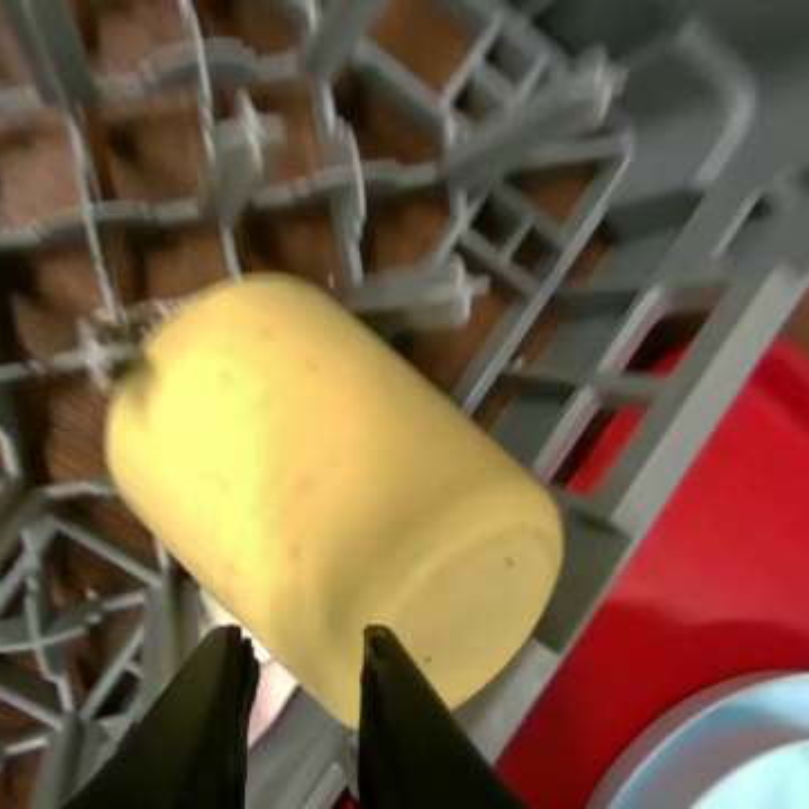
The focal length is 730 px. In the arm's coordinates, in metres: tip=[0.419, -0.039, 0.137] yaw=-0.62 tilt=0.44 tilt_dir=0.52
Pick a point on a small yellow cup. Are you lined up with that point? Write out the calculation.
Small yellow cup: pixel (329, 495)
Where the gripper would land: (259, 576)
Offset right in the picture ≈ 0.013 m
Offset up in the picture ≈ 0.015 m
Picture right, in the arm's axes = (cos(yaw), sin(yaw)) = (cos(-0.62), sin(-0.62)) = (0.814, -0.581)
Picture up, in the arm's axes = (-sin(yaw), cos(yaw)) = (0.581, 0.814)
Move = offset right * picture right + offset up * picture up = 0.013 * (0.814, -0.581) + 0.015 * (0.581, 0.814) = (0.019, 0.005) m
New position = tip + move = (0.419, -0.039) + (0.019, 0.005) = (0.438, -0.034) m
Distance to move = sqrt(0.019^2 + 0.005^2) = 0.01965 m
Lined up (within 0.02 m)? 0.01965 < 0.02, so yes
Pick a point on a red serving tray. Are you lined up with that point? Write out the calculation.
Red serving tray: pixel (801, 587)
Where the gripper would land: (259, 576)
Offset right in the picture ≈ 0.224 m
Offset up in the picture ≈ -0.045 m
Picture right, in the arm's axes = (cos(yaw), sin(yaw)) = (cos(-0.62), sin(-0.62)) = (0.814, -0.581)
Picture up, in the arm's axes = (-sin(yaw), cos(yaw)) = (0.581, 0.814)
Move = offset right * picture right + offset up * picture up = 0.224 * (0.814, -0.581) + (-0.045) * (0.581, 0.814) = (0.156, -0.167) m
New position = tip + move = (0.419, -0.039) + (0.156, -0.167) = (0.575, -0.206) m
Distance to move = sqrt(0.156^2 + (-0.167)^2) = 0.229 m
Lined up (within 0.02 m)? 0.229 >= 0.02, so no
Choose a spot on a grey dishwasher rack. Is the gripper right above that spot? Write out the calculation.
Grey dishwasher rack: pixel (708, 338)
Where the gripper would land: (259, 576)
Offset right in the picture ≈ 0.102 m
Offset up in the picture ≈ 0.046 m
Picture right, in the arm's axes = (cos(yaw), sin(yaw)) = (cos(-0.62), sin(-0.62)) = (0.814, -0.581)
Picture up, in the arm's axes = (-sin(yaw), cos(yaw)) = (0.581, 0.814)
Move = offset right * picture right + offset up * picture up = 0.102 * (0.814, -0.581) + 0.046 * (0.581, 0.814) = (0.110, -0.022) m
New position = tip + move = (0.419, -0.039) + (0.110, -0.022) = (0.529, -0.061) m
Distance to move = sqrt(0.110^2 + (-0.022)^2) = 0.112 m
Lined up (within 0.02 m)? 0.112 >= 0.02, so no
